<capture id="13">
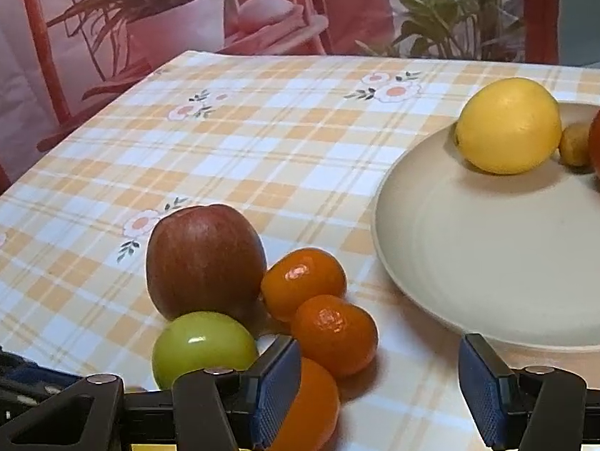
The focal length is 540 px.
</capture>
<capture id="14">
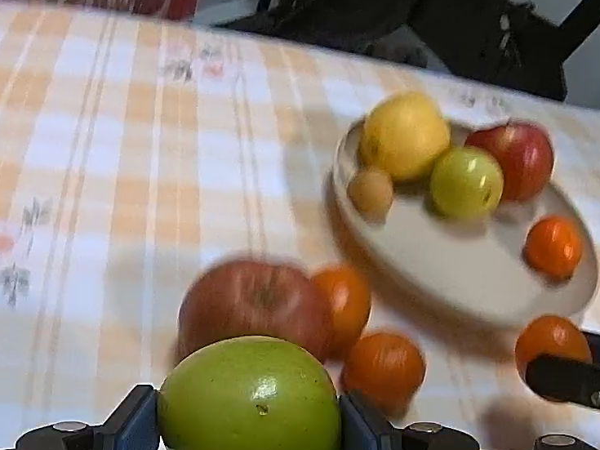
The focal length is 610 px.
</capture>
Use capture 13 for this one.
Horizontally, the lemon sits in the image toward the right.
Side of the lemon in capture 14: right.
